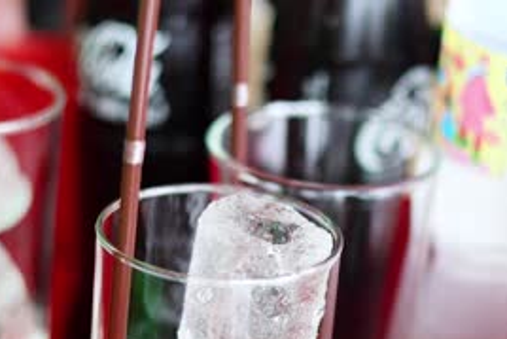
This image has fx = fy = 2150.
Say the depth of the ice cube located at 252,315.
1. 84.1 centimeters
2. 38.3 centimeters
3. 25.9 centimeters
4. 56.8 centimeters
4.
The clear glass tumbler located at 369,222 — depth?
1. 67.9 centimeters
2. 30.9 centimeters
1.
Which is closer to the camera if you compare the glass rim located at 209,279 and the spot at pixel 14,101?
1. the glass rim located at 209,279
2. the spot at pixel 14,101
1.
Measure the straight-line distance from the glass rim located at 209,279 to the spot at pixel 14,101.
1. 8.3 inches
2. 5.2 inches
1.
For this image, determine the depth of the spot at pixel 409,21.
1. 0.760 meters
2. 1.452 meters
1.
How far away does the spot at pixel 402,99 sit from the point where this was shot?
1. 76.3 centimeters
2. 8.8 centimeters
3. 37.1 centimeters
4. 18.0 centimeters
1.
